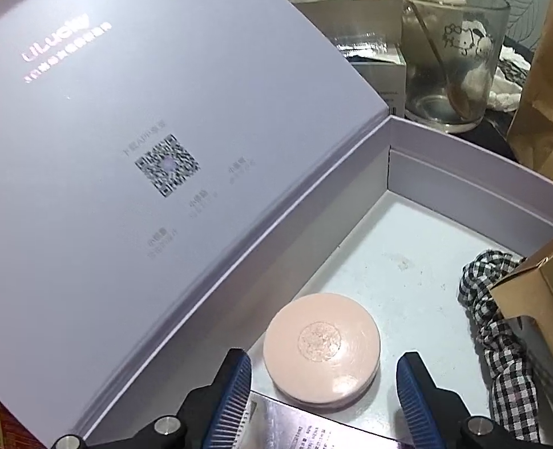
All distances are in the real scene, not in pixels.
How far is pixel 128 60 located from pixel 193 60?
1.13 inches

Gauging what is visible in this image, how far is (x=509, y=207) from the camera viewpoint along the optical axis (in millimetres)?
152

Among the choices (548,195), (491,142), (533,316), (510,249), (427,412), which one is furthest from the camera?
(491,142)

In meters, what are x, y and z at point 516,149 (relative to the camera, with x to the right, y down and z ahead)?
(0.168, -0.059, 0.204)

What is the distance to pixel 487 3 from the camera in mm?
208

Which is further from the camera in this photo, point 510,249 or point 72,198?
point 510,249

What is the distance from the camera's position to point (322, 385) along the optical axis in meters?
0.126

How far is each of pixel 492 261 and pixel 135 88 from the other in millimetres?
179

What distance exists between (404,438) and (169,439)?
10.5cm

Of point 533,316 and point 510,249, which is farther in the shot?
point 510,249

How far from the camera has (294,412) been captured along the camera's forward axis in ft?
0.413

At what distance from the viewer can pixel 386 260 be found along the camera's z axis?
18.0 centimetres

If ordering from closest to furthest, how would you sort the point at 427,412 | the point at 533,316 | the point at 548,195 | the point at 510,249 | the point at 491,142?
the point at 427,412 < the point at 533,316 < the point at 548,195 < the point at 510,249 < the point at 491,142

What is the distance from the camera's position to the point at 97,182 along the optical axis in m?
0.118

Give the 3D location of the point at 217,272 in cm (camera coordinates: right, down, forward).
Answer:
(-2.2, 1.8, 12.8)

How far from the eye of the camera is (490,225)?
0.167m

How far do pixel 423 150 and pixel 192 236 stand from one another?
12.7cm

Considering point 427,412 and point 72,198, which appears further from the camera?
point 72,198

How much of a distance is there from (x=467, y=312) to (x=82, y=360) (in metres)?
0.171

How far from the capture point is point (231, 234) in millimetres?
132

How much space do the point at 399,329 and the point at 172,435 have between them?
0.393 feet

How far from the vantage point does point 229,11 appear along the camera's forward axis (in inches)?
5.96

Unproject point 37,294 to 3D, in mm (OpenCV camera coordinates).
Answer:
(-86, 21, 103)
